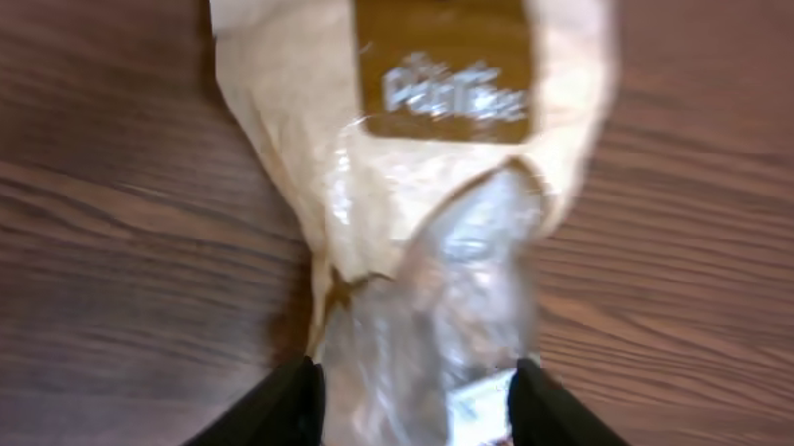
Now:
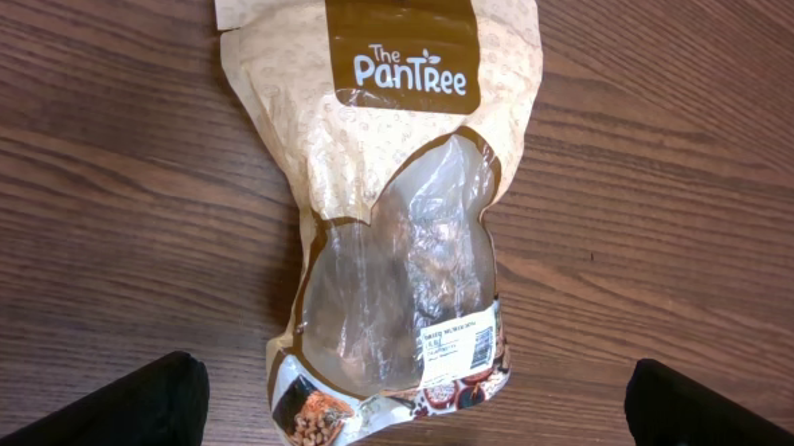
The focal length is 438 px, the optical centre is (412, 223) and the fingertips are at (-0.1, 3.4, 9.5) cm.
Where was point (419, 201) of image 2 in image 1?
[456, 246]
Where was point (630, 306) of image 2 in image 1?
[675, 347]
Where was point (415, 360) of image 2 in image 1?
[443, 432]
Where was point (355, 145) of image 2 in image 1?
[382, 186]
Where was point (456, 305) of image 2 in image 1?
[489, 363]
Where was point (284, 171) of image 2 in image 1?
[294, 209]
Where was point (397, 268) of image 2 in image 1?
[424, 324]
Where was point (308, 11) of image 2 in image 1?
[327, 12]
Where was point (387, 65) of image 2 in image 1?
[425, 84]
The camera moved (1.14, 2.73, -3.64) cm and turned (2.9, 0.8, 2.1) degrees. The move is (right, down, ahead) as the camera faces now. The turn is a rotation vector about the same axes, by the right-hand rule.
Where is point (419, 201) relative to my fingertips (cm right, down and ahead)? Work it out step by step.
Match in image 1: (456, 246)
Lens distortion: small
Corrected for the turn = (456, 246) rotated by (-2.9, -0.8, -2.1) degrees = (451, 267)
Shift in y = 267 − 201 = 66 px
Pixels from centre = 267 − 223 = 44 px
Depth = (focal length × move down − pixels from centre × move ahead) / shift = (438 × 2.73 − 44 × (-3.64)) / 66 = (1195.74 − (-160.16)) / 66 = 1355.9 / 66 = 20.5 cm
Right of the camera = (x − centre x) × depth / focal length = (419 − 412) × 20.5 / 438 = 0.3 cm
Down from the camera = (y − centre y) × depth / focal length = (201 − 223) × 20.5 / 438 = -1.0 cm
Offset = (right, down, depth) − fingertips = (0.3, -1.0, 20.5) − (-0.1, 3.4, 9.5) = (0.4, -4.4, 11.0) cm
Between the fingers? no
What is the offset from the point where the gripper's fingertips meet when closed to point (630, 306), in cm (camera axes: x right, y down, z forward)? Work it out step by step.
Match in image 1: (675, 347)
Lens distortion: small
Corrected for the turn = (675, 347) rotated by (-2.9, -0.8, -2.1) degrees = (675, 360)
Shift in y = 360 − 306 = 54 px
Pixels from centre = 360 − 223 = 137 px
Depth = (focal length × move down − pixels from centre × move ahead) / shift = (438 × 2.73 − 137 × (-3.64)) / 54 = (1195.74 − (-498.68)) / 54 = 1694.42 / 54 = 31.4 cm
Right of the camera = (x − centre x) × depth / focal length = (630 − 412) × 31.4 / 438 = 15.6 cm
Down from the camera = (y − centre y) × depth / focal length = (306 − 223) × 31.4 / 438 = 6.0 cm
Offset = (right, down, depth) − fingertips = (15.6, 6.0, 31.4) − (-0.1, 3.4, 9.5) = (15.7, 2.6, 21.9) cm
Between the fingers? no
